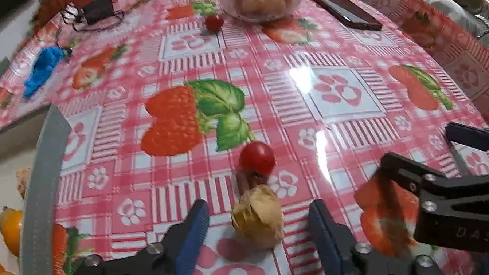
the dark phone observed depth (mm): 312
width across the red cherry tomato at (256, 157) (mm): 20
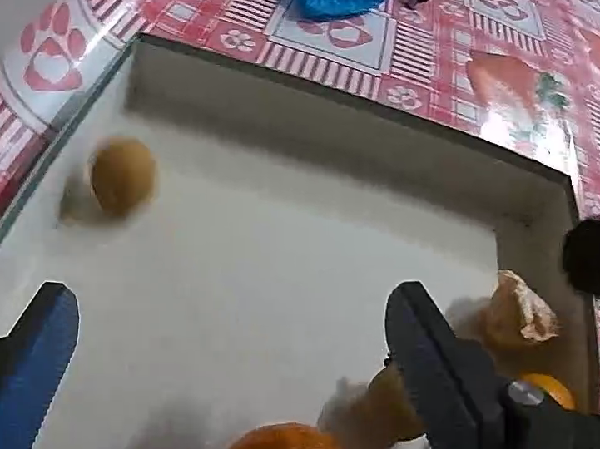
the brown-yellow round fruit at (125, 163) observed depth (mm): 179
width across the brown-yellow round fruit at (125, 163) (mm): 24
